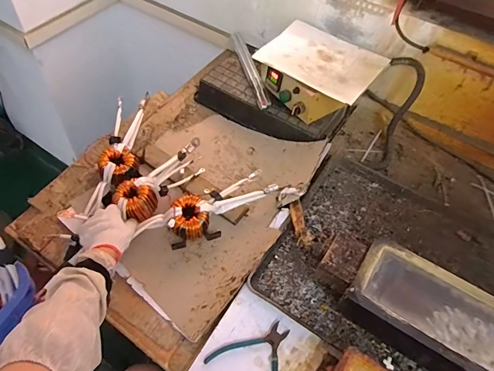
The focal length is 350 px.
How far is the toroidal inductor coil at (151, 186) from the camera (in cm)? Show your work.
Endpoints: (111, 198), (199, 145)
Actual size: about 22.4 cm
Size in pixels = sqrt((199 - 111)^2 + (198 - 145)^2) = 103 px
Depth = focal length * actual size / size in pixels = 350 * 22.4 / 103 = 76.1 cm
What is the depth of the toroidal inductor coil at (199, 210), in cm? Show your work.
Endpoints: (134, 236), (280, 186)
Actual size: about 31.8 cm
Size in pixels = sqrt((280 - 134)^2 + (236 - 186)^2) = 154 px
Depth = focal length * actual size / size in pixels = 350 * 31.8 / 154 = 72.3 cm
